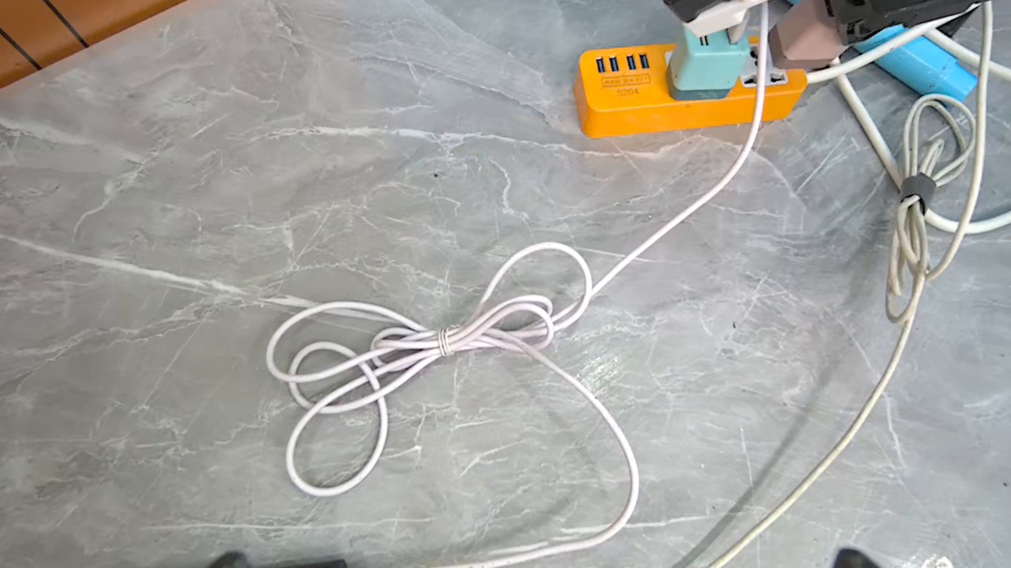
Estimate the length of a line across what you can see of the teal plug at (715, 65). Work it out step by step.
True size ≈ 4.8 cm
Endpoints: (668, 65), (745, 65)
Size in the image = 745 − 668 = 77 px
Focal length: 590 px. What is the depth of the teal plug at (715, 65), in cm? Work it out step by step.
Depth = focal length × true size ÷ size in the image = 590 × 4.8 ÷ 77 = 36.8 cm
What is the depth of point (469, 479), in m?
0.332
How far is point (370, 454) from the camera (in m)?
0.333
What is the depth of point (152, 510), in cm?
31.8
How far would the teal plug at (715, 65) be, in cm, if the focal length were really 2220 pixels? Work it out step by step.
Depth = focal length × true size ÷ size in the image = 2220 × 4.8 ÷ 77 = 138.4 cm
